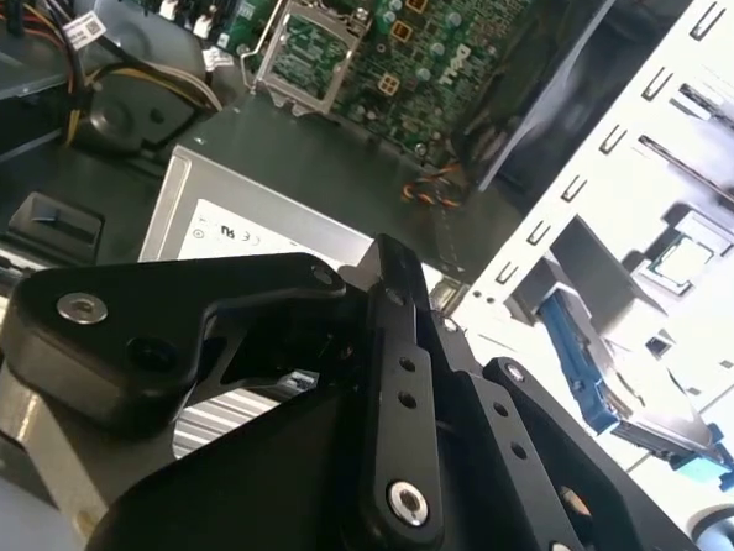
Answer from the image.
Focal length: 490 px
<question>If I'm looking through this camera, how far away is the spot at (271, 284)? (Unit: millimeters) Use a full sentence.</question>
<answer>From the viewpoint of this photo, the spot at (271, 284) is 99 millimeters away.</answer>
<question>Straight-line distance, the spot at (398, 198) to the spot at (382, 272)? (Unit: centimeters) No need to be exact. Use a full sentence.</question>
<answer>The direct distance between the spot at (398, 198) and the spot at (382, 272) works out to 16 centimeters.</answer>
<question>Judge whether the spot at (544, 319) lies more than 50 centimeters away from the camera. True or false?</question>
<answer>false</answer>
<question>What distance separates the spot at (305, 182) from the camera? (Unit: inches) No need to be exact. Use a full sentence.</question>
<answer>Measured from the camera, the spot at (305, 182) is 9 inches away.</answer>
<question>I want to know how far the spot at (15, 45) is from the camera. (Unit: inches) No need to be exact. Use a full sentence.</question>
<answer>The spot at (15, 45) has a depth from the camera of 11 inches.</answer>
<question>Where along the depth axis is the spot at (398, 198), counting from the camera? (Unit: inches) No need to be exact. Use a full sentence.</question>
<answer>The distance between the lens and the spot at (398, 198) is 11 inches.</answer>
